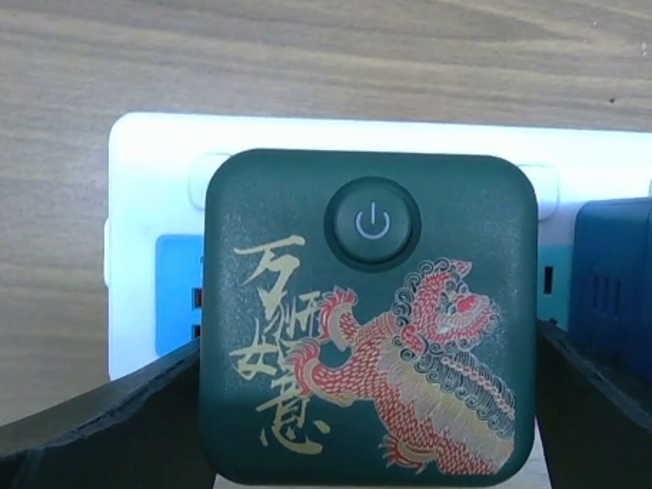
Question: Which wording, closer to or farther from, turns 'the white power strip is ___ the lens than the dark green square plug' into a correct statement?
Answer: farther from

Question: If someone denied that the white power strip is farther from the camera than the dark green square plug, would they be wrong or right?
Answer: wrong

